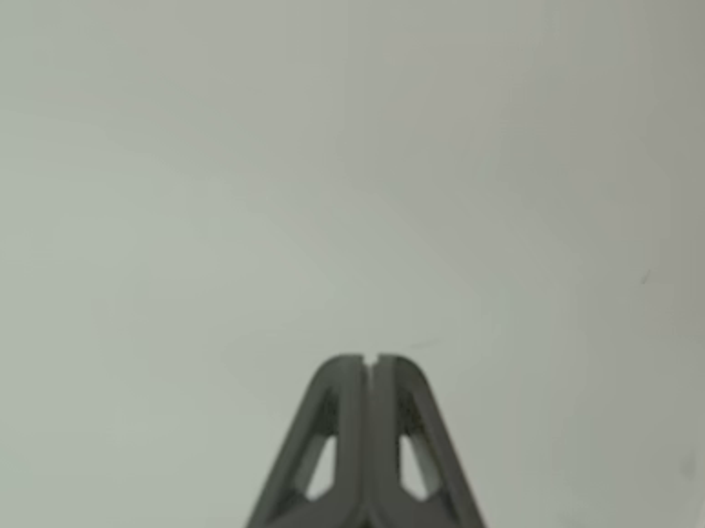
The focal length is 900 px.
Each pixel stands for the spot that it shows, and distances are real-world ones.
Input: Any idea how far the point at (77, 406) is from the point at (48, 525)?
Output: The distance is about 0.139 meters.
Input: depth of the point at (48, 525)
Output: Estimated at 0.815 meters.
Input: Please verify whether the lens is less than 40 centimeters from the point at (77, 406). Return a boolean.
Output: false
